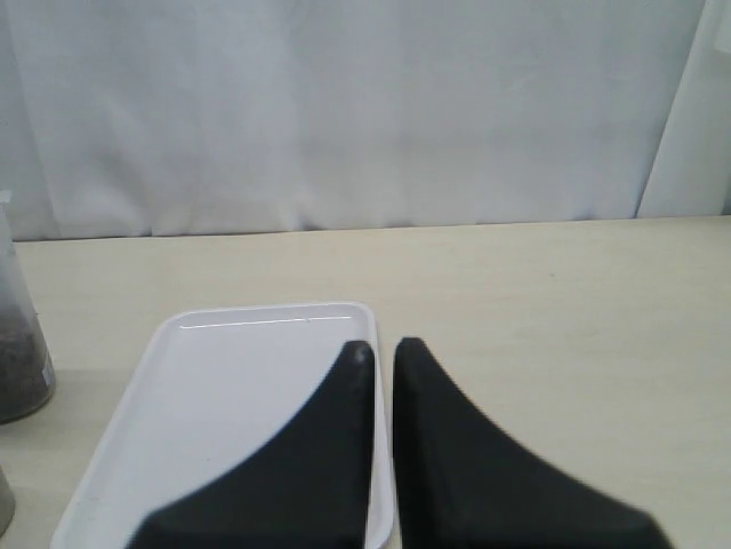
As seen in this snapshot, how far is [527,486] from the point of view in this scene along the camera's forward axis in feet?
0.21

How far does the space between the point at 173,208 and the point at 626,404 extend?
0.54m

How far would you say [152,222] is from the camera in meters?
0.71

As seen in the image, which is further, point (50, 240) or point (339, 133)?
point (50, 240)

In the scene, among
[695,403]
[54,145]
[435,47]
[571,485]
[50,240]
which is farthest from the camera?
[50,240]

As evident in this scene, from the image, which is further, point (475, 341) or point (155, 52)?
point (155, 52)

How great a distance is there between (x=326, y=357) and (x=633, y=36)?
1.524 ft

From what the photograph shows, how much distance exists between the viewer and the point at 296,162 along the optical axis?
673 millimetres

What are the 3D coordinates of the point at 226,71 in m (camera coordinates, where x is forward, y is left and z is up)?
(0.617, 0.150, 0.195)

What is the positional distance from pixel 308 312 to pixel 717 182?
526mm

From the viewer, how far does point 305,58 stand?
61.0 cm

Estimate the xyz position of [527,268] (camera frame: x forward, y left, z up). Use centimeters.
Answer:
(61.4, -17.7, -1.9)

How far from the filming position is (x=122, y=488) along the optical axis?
1.207ft

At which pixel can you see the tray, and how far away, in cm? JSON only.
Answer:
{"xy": [229, 378], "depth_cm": 46.4}

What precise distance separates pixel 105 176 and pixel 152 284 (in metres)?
0.16

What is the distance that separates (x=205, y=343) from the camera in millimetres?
507

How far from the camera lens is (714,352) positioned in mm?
473

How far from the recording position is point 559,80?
625 millimetres
